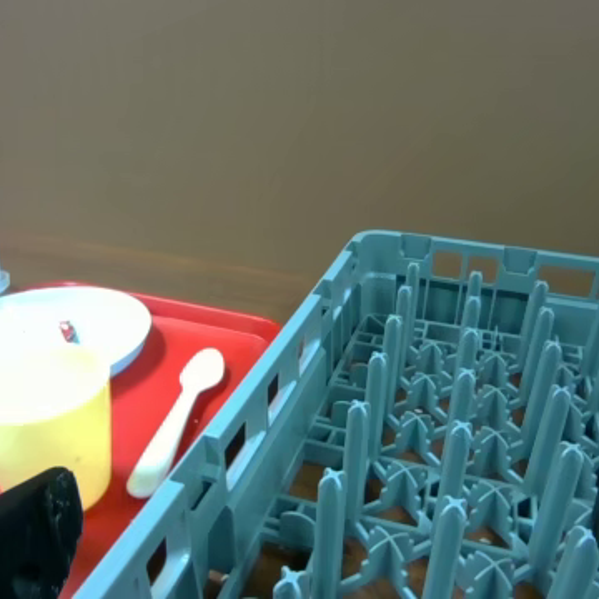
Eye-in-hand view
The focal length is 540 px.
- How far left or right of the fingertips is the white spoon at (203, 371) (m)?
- 0.111 meters left.
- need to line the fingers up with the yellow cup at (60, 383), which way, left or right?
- Left.
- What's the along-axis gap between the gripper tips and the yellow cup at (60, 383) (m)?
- 0.192 meters.
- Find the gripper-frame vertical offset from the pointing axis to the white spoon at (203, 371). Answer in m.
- 0.166 meters down.
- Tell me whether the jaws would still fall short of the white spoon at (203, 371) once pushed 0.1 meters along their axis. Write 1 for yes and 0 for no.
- 1
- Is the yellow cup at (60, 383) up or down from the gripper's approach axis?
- Down.
